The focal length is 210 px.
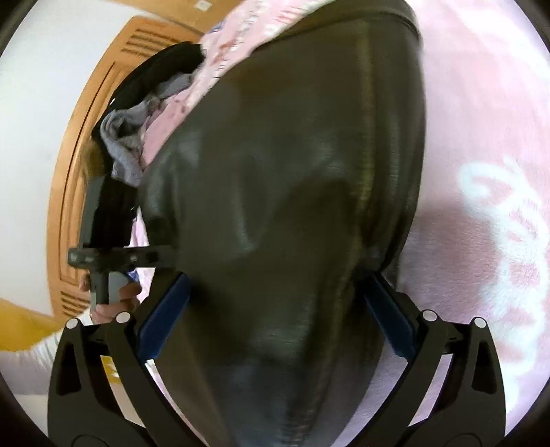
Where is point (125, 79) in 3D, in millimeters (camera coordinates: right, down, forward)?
(-628, -563, 583)

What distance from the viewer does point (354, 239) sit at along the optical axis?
100 millimetres

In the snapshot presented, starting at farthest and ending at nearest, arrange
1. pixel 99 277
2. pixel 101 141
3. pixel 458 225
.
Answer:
1. pixel 101 141
2. pixel 99 277
3. pixel 458 225

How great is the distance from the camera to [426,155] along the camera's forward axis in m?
0.107

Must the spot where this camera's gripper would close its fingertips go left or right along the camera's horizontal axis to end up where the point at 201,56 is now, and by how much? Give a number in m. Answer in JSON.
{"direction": "left", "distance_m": 0.303}

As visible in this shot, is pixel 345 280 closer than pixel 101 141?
Yes

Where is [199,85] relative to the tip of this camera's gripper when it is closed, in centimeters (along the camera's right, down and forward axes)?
(-23.5, -42.7, 39.9)

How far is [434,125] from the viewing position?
4.05 inches

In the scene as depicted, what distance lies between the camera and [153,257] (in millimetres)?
156

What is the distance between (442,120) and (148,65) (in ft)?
3.094

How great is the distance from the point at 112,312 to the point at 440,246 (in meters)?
0.250

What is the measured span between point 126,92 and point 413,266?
944 mm

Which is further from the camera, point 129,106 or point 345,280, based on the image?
point 129,106

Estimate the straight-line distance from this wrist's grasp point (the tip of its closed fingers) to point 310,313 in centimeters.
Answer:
3.6

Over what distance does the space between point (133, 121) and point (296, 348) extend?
2.521ft

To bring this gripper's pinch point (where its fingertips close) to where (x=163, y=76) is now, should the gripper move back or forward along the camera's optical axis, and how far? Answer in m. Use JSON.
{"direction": "forward", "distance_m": 0.467}

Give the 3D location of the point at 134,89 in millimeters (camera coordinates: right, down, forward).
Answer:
(-535, -467, 564)

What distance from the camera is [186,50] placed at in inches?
23.88

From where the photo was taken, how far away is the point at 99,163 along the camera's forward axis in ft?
1.727

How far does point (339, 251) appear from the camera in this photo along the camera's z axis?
0.101 metres

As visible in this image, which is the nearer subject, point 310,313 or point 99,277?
point 310,313

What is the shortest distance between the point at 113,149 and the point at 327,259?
0.696 metres

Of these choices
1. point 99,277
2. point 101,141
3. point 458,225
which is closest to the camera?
point 458,225

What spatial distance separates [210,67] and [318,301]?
2.202ft

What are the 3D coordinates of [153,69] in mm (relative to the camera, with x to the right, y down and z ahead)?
(-472, -555, 572)

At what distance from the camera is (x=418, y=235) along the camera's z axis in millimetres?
104

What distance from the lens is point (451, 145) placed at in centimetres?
9.4
